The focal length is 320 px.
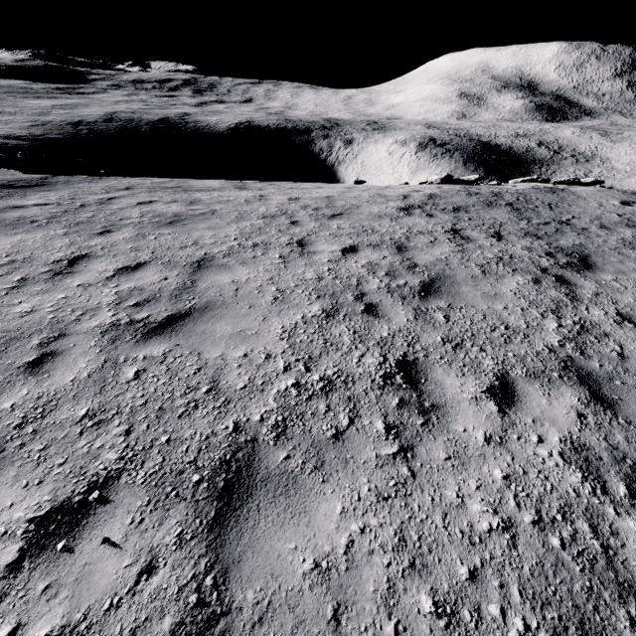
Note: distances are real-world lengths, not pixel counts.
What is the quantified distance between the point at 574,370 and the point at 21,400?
241 inches

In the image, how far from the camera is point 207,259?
5.90 metres

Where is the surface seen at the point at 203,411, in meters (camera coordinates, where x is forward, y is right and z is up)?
(3.09, -1.12, -0.91)

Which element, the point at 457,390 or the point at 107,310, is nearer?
the point at 457,390

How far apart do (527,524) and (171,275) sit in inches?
215

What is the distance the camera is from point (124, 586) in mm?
1982

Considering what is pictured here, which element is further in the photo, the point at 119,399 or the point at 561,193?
the point at 561,193

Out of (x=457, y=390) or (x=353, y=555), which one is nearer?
(x=353, y=555)

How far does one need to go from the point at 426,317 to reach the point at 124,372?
13.0 feet

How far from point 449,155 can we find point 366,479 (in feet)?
277

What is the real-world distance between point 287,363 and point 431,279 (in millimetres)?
3383

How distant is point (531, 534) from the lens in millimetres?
2373

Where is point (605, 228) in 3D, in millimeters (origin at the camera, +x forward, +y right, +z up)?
(9250, 8368, 2616)

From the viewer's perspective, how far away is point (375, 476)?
2.66 m

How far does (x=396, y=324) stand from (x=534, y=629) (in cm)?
316

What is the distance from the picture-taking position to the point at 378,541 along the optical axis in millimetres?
2273

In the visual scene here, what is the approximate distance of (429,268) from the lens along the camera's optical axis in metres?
6.15

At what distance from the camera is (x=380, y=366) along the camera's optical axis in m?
3.78

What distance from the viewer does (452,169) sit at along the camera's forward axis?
225ft

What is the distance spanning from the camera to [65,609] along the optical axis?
1881 millimetres

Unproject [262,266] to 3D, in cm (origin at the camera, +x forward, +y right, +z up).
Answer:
(579, -100, 93)

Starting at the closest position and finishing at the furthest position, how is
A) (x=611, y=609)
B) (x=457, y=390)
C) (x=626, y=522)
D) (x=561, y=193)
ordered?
(x=611, y=609) < (x=626, y=522) < (x=457, y=390) < (x=561, y=193)

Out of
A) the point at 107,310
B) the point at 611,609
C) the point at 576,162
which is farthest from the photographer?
the point at 576,162
